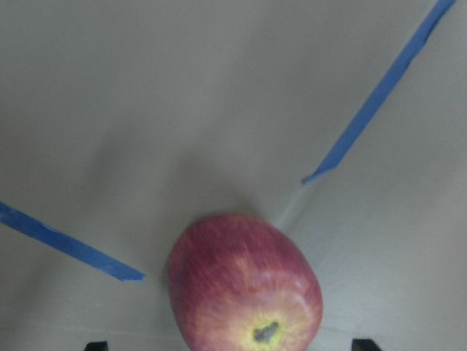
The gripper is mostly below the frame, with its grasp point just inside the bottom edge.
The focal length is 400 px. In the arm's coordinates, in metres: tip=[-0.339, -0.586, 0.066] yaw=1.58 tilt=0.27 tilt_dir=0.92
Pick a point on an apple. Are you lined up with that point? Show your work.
Apple: pixel (246, 299)
Spot straight below the gripper: (209, 310)
Error right in the image ≈ 0.017 m
Error up in the image ≈ 0.006 m
Image right, in the arm's axes = (cos(yaw), sin(yaw)) = (cos(1.58), sin(1.58)) = (-0.009, 1.000)
Image up, in the arm's axes = (-sin(yaw), cos(yaw)) = (-1.000, -0.009)
Move = error right × image right + error up × image up = 0.017 × (-0.009, 1.000) + 0.006 × (-1.000, -0.009) = (-0.006, 0.017) m
Goal = tip + move = (-0.339, -0.586) + (-0.006, 0.017) = (-0.345, -0.569) m
Length of the move = √((-0.006)² + 0.017²) = 0.018 m
Lined up (within 0.02 m)? 0.018 < 0.02, so yes
